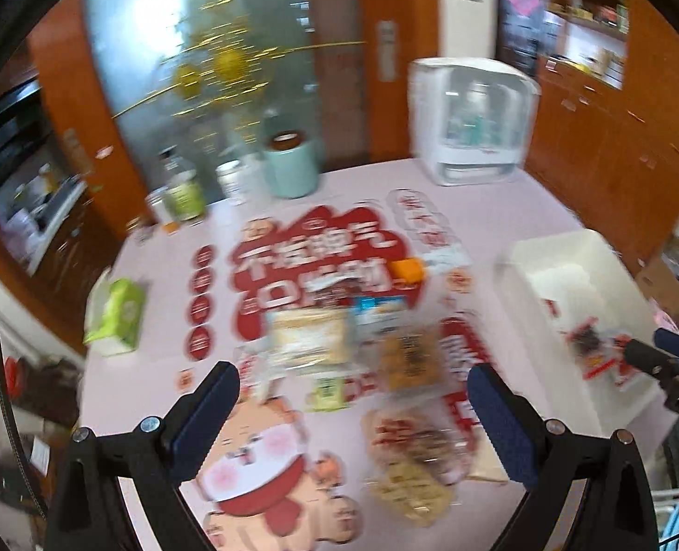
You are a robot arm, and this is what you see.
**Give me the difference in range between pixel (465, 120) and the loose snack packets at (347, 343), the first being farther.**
0.140 m

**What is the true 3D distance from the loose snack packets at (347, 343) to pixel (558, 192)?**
2.157 m

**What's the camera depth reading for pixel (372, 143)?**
0.686 m

